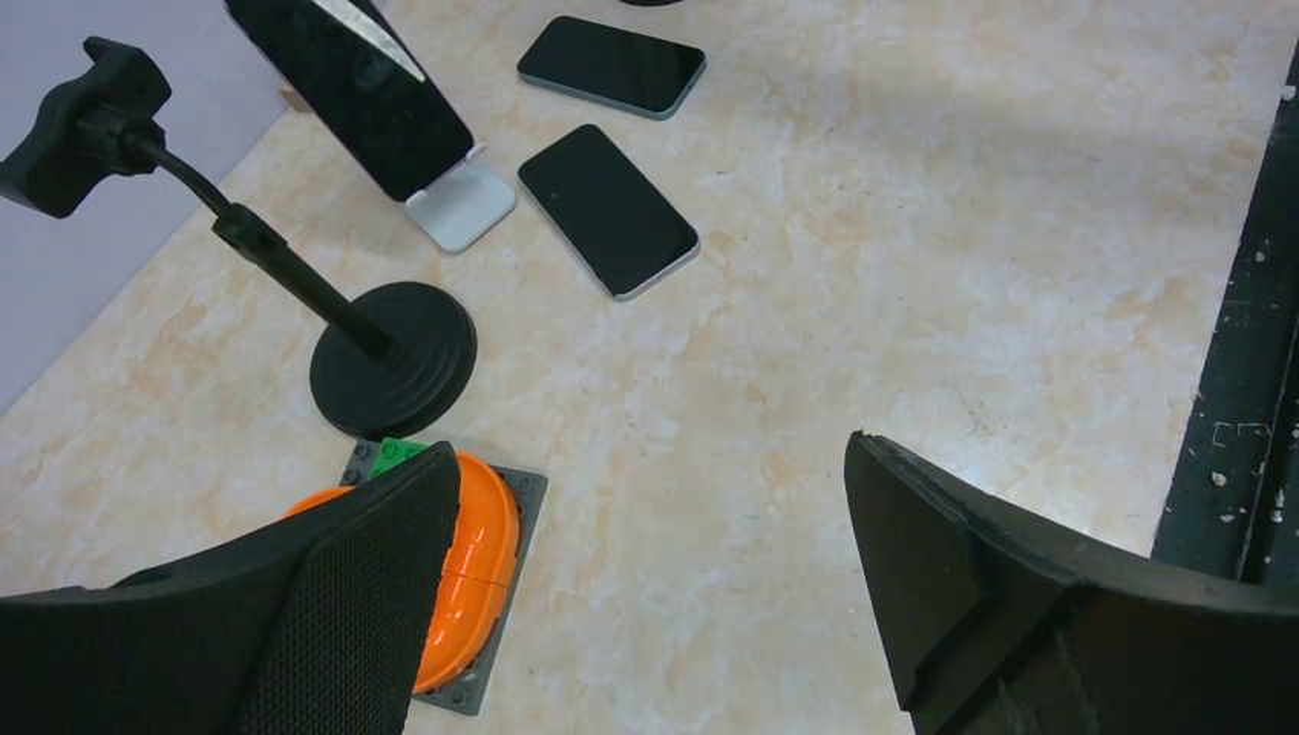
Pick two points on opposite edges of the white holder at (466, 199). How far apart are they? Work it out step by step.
Actual span: about 6.6 cm
Edge pixels: (426, 232), (497, 176)
Apparent span = sqrt((497 - 426)^2 + (232 - 176)^2) = 90 px
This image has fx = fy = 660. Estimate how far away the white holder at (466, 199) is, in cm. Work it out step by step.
Depth = focal length * actual span / apparent span = 660 * 6.6 / 90 = 48.4 cm
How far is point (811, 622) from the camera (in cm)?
32.9
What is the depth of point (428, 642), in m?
0.331
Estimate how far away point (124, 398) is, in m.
0.474
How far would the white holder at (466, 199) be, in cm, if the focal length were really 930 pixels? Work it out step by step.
Depth = focal length * actual span / apparent span = 930 * 6.6 / 90 = 68.2 cm
